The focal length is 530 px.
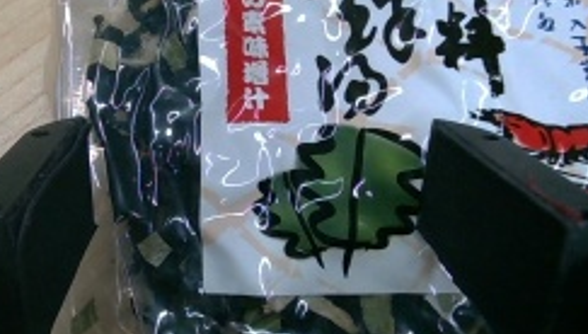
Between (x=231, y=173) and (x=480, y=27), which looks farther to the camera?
(x=480, y=27)

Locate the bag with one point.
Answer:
(369,83)

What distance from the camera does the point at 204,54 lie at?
0.11 meters

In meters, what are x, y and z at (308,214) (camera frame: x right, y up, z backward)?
(0.002, -0.009, -0.108)

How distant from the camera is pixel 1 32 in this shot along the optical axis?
0.389 feet

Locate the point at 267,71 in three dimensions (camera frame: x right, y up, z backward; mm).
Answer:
(-6, 20, -111)

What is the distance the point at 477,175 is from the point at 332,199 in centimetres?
3.2

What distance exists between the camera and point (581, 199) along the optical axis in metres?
0.07

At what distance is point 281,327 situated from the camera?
3.52 inches

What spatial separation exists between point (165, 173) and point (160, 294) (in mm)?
20

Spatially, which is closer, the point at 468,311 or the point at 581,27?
the point at 468,311

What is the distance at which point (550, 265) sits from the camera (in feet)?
0.24

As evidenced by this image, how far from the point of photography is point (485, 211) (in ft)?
0.27

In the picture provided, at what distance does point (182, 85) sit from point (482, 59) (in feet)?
0.22

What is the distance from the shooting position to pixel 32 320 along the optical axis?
0.07 m

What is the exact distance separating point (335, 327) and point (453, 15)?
0.07m

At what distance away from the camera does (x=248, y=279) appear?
8.9 cm
